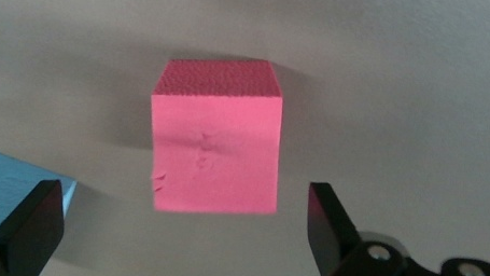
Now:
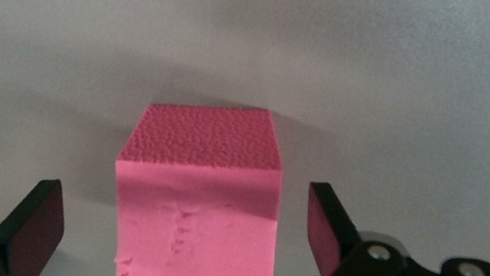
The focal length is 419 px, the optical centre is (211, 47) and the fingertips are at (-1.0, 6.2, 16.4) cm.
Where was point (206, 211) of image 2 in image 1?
[222, 134]
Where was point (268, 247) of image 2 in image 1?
[273, 161]
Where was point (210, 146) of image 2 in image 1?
[224, 84]
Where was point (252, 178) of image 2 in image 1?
[259, 105]
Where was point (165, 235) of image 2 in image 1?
[191, 154]
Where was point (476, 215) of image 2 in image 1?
[442, 142]
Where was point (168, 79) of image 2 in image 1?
[184, 41]
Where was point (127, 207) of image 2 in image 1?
[161, 132]
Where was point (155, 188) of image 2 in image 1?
[183, 116]
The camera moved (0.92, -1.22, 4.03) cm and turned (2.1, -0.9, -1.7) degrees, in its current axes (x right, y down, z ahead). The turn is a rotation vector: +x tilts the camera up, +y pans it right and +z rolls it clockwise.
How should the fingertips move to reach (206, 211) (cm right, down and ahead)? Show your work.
In image 1: (222, 134)
Lens distortion: small
Without the rotation = (222, 134) rotated by (-2.1, 0.9, 1.7) degrees = (226, 151)
Shift in y = 151 - 211 = -60 px
Pixels from centre = 151 - 47 = 104 px
Depth = (focal length × move down - pixels from centre × move ahead) / shift = (419 × (-1.22) - 104 × 4.03) / (-60) = (-511.18 - 419.12) / (-60) = -930.3 / (-60) = 15.5 cm
Right of the camera = (x - centre x) × depth / focal length = (206 - 211) × 15.5 / 419 = -0.2 cm
Down from the camera = (y - centre y) × depth / focal length = (211 - 47) × 15.5 / 419 = 6.1 cm
Offset = (right, down, depth) - fingertips = (-0.2, 6.1, 15.5) - (-1.0, 6.2, 16.4) = (0.8, -0.1, -0.9) cm
Between the fingers? yes
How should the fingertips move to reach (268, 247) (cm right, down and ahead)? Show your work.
In image 1: (273, 161)
Lens distortion: small
Without the rotation = (273, 161) rotated by (-2.1, 0.9, 1.7) degrees = (277, 180)
Shift in y = 180 - 247 = -67 px
Pixels from centre = 180 - 47 = 133 px
Depth = (focal length × move down - pixels from centre × move ahead) / shift = (419 × (-1.22) - 133 × 4.03) / (-67) = (-511.18 - 535.99) / (-67) = -1047.17 / (-67) = 15.6 cm
Right of the camera = (x - centre x) × depth / focal length = (268 - 211) × 15.6 / 419 = 2.1 cm
Down from the camera = (y - centre y) × depth / focal length = (247 - 47) × 15.6 / 419 = 7.4 cm
Offset = (right, down, depth) - fingertips = (2.1, 7.4, 15.6) - (-1.0, 6.2, 16.4) = (3.1, 1.2, -0.8) cm
Between the fingers? maybe
